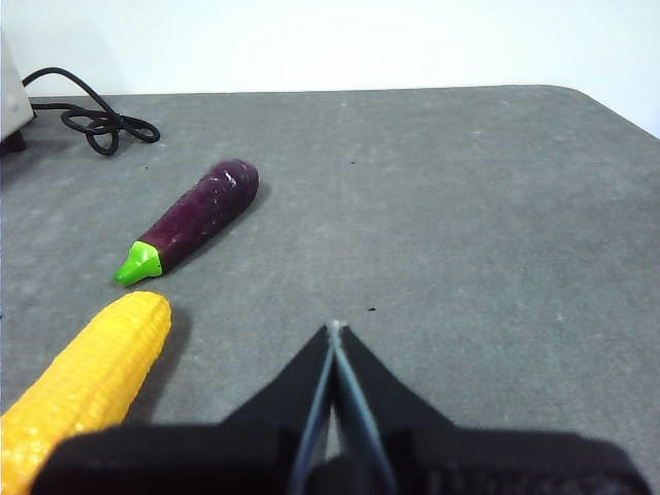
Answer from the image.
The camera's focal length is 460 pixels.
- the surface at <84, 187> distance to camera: 46 cm
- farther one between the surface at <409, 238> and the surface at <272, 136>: the surface at <272, 136>
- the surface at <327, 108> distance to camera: 66 cm
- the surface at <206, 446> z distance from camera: 5 cm
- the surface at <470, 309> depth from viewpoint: 31 cm
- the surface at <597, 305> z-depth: 31 cm
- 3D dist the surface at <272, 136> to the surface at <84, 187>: 22 cm
